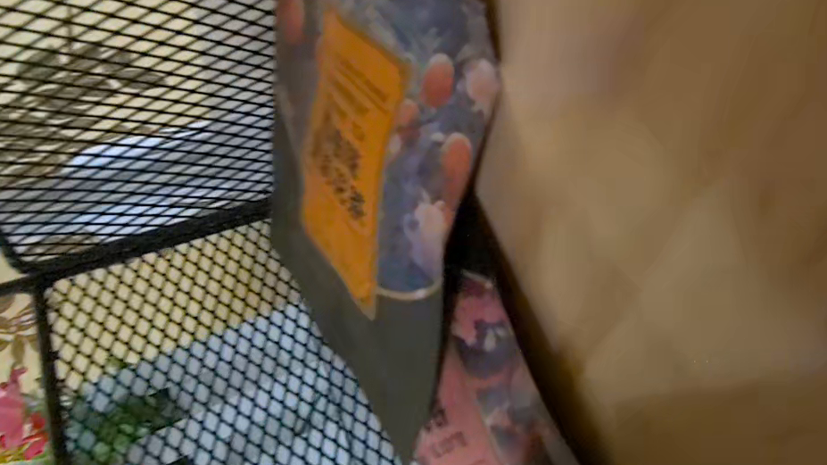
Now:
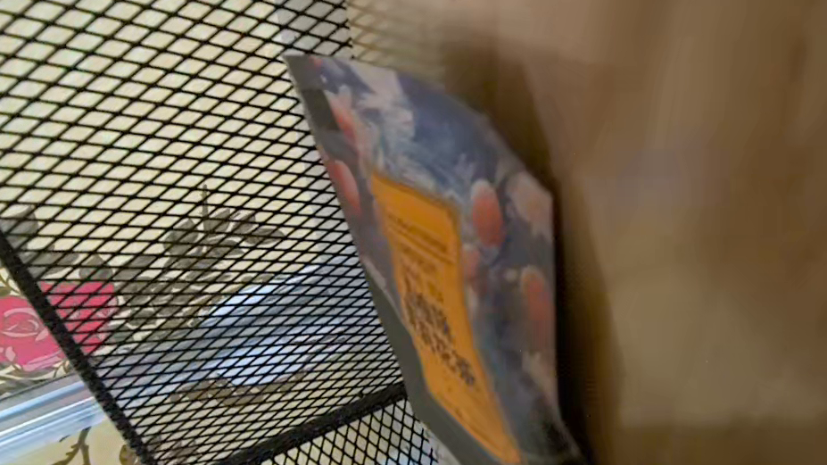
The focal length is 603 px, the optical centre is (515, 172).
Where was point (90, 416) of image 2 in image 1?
out of view
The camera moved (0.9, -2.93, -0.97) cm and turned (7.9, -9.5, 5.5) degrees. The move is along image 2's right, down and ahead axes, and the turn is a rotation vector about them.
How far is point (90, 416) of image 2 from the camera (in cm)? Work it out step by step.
In image 1: out of view, so can't triangulate
Depth by eye ≈ 60.5 cm
